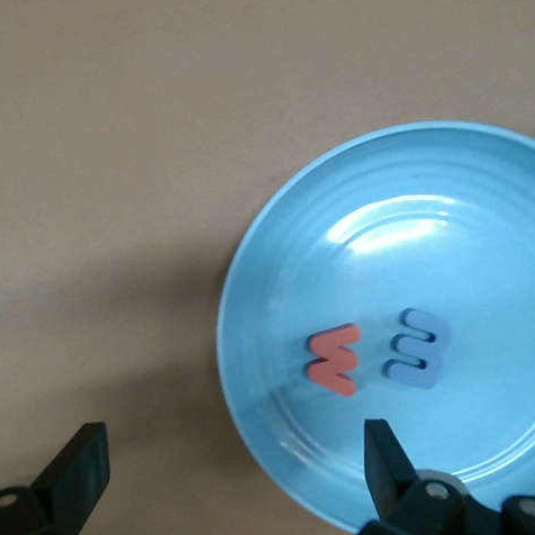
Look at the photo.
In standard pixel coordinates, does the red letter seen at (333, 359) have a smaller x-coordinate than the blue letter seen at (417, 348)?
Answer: yes
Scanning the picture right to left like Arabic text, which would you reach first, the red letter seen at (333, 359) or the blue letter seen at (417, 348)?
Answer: the blue letter
